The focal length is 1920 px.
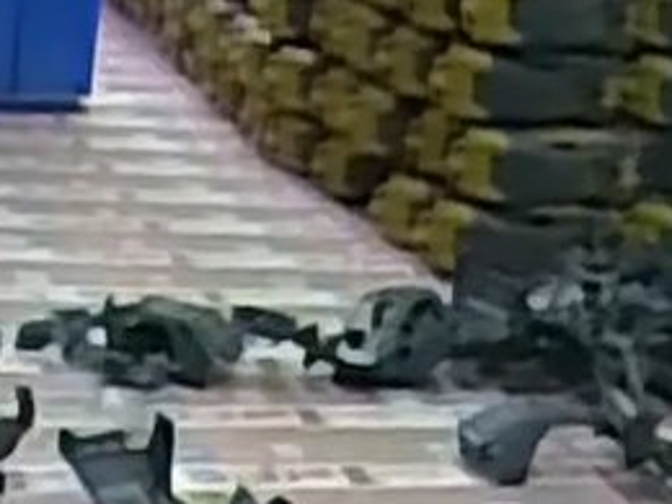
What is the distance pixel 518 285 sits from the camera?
1397mm

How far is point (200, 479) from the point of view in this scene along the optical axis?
3.526 feet

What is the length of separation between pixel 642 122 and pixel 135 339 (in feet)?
2.01

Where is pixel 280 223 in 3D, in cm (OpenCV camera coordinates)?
(-5.0, -2.5, 173.7)

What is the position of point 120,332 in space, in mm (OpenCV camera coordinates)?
(-138, 52, 1242)

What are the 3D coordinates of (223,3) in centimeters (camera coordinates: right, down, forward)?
(-12.3, -27.3, 214.9)

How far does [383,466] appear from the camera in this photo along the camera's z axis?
1.12m

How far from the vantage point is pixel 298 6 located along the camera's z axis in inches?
74.09

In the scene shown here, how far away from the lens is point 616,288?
1.33m

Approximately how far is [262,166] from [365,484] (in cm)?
80.6

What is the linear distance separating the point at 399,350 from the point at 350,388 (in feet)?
0.14

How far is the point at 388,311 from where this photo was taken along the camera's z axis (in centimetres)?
129.4

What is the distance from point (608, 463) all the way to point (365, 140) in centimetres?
64.3

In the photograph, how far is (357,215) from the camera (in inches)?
66.95

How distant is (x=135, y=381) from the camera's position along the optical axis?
1209mm

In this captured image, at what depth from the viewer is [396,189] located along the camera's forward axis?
165.6cm
